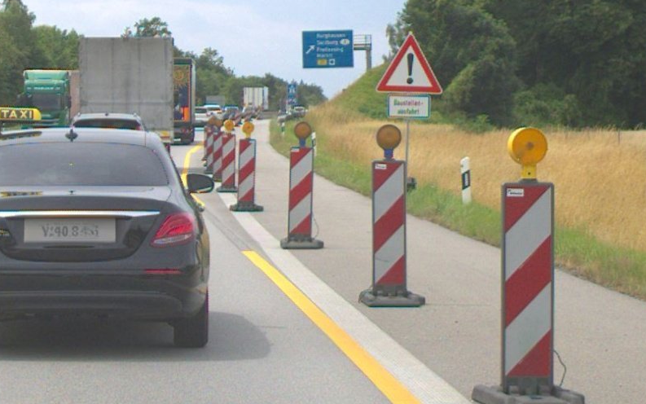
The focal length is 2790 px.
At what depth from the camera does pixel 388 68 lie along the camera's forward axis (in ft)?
161

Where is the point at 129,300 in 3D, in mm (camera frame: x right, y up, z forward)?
(-1173, -590, 16861)

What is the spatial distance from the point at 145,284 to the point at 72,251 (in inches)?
19.3

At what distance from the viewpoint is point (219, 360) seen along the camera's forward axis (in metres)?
17.7

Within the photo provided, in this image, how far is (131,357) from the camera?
18010mm

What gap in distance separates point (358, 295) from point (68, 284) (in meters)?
7.60

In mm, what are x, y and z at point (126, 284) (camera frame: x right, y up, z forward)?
(-1183, -494, 16798)

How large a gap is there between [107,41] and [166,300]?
58.3m

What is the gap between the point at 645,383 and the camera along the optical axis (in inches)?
648

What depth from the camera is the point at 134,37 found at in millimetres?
74716

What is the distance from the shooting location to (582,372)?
17.1 metres

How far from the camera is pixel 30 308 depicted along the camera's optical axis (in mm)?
16778

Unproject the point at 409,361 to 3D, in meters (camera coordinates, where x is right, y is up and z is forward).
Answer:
(0.55, -1.00, 17.74)

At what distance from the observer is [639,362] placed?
17705 millimetres

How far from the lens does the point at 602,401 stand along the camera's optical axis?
48.5 feet
